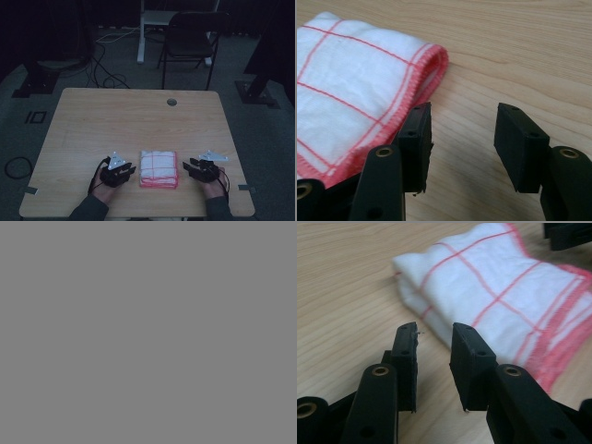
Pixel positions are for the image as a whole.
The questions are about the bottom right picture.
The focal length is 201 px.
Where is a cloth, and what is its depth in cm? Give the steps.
Location: (498, 292)
Edge pixels: (426, 252), (579, 345)
Size in the image = √((579 - 426)² + (345 - 252)²) = 179 px
Physical size ≈ 13.8 cm
Distance = focal length × physical size / size in the image = 201 × 13.8 / 179 = 15.5 cm
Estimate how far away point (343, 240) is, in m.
0.20
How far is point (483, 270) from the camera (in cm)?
15.5
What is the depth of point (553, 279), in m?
0.17
